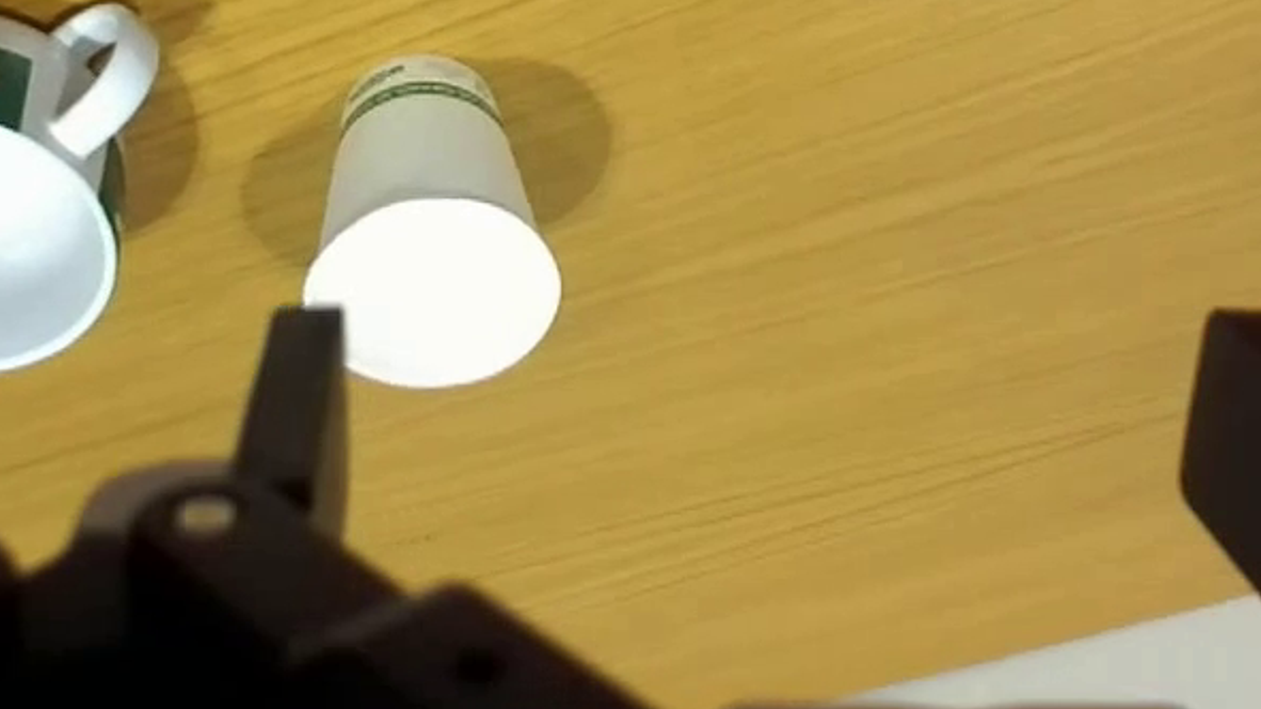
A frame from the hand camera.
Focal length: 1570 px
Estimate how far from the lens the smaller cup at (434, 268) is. roughly 53.8 cm
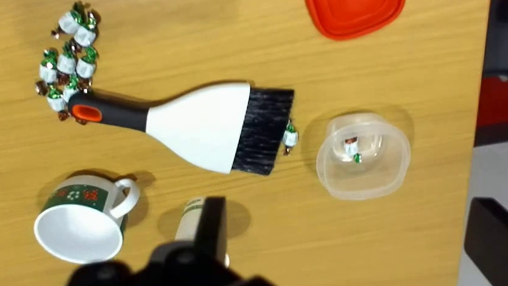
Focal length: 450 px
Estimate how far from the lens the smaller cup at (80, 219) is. roughly 70.6 cm
